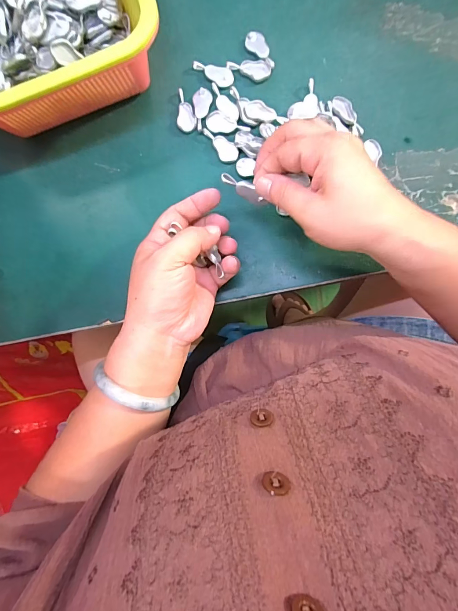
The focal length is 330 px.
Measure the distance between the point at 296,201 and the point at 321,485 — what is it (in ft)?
0.558

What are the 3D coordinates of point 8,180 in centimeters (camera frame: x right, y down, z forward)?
(-22.2, -12.5, 33.0)

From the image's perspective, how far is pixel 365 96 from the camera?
30.2 centimetres

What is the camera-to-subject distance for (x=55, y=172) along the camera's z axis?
0.326m

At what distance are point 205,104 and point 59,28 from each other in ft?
0.439

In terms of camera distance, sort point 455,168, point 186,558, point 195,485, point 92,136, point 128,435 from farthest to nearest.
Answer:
point 92,136, point 455,168, point 128,435, point 195,485, point 186,558

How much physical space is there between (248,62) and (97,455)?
36.5 centimetres

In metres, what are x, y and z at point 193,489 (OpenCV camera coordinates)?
(-0.017, 0.087, 0.156)

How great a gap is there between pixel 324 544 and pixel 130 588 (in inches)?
3.20

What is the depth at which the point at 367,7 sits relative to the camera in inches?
12.17

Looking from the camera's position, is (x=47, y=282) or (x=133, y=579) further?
(x=47, y=282)

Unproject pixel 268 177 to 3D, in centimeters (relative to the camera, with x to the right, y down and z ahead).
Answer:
(2.9, -9.4, 24.2)

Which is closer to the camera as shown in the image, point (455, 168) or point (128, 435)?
point (128, 435)

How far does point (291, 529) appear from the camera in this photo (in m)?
0.137

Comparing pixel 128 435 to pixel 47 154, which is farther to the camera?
pixel 47 154

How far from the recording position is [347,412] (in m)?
0.171

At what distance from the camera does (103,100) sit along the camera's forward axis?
304 mm

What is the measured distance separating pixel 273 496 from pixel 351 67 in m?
0.358

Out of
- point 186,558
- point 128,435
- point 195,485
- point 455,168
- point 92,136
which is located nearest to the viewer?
point 186,558

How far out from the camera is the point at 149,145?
32.0 cm

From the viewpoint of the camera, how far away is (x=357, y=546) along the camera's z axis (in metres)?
0.131

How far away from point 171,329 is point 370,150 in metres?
0.237

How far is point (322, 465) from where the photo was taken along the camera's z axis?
0.514ft
